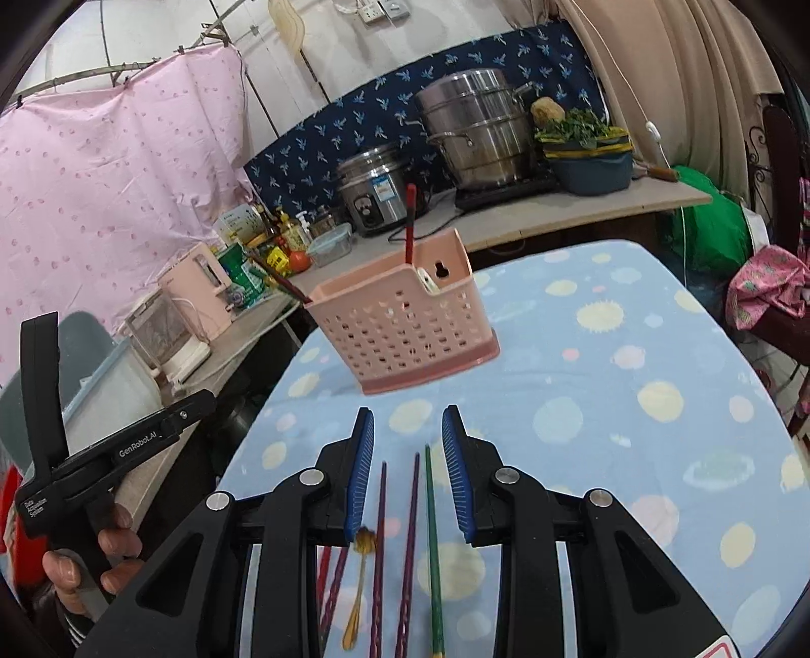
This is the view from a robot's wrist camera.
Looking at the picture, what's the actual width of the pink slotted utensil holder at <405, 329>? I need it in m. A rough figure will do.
0.18 metres
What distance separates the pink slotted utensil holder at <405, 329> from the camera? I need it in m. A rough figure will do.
0.34 metres
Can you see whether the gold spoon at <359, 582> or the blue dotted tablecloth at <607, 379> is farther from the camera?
The blue dotted tablecloth
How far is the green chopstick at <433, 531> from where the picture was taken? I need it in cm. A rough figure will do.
22 centimetres
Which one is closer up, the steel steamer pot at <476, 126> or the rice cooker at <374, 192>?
The steel steamer pot
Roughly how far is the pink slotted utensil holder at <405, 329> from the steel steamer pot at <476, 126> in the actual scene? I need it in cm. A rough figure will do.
58 centimetres
